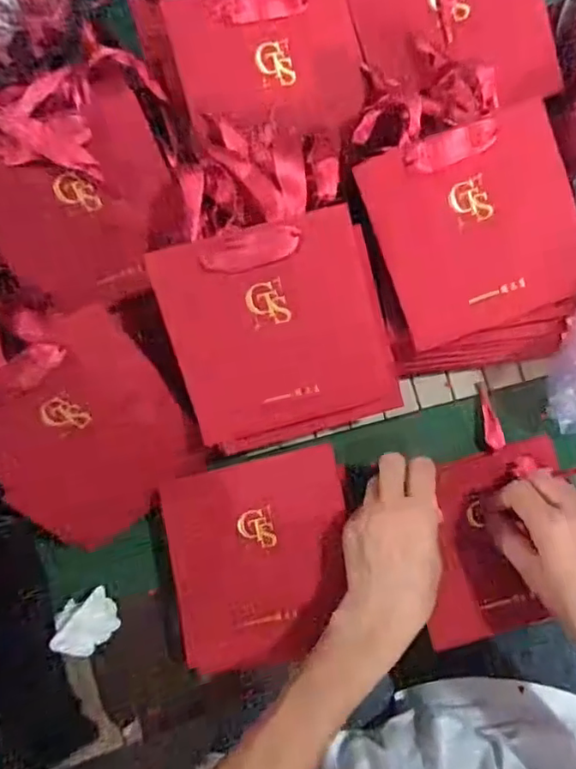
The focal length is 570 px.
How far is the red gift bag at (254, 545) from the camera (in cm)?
43.3
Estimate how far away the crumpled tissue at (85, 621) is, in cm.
46.0
